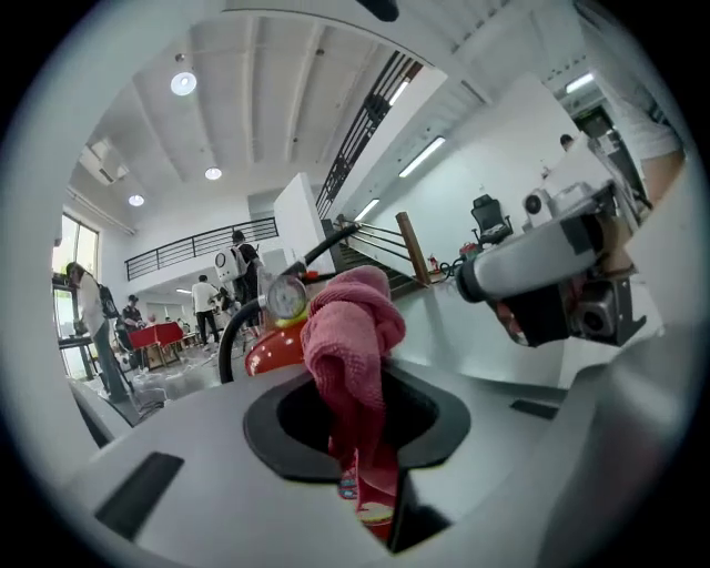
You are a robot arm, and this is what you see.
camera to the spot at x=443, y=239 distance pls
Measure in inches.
135.0
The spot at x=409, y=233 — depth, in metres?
2.613
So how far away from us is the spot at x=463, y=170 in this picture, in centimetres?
249.7
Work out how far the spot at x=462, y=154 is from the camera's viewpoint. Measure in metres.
2.378
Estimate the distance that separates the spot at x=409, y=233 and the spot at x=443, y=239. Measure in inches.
53.5
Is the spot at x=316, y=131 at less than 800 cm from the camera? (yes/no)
yes
